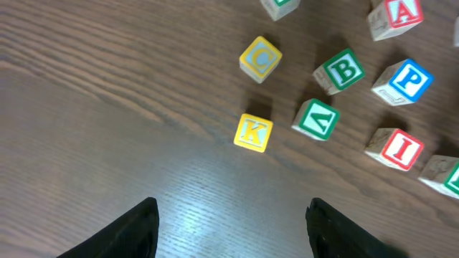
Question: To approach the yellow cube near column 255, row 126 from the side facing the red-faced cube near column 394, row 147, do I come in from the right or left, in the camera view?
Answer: right

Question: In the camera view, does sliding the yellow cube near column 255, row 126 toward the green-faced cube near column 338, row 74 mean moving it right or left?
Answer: right

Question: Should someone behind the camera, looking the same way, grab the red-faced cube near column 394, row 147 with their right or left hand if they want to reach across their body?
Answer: left

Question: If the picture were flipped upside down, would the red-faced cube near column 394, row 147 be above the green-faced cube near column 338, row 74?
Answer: yes

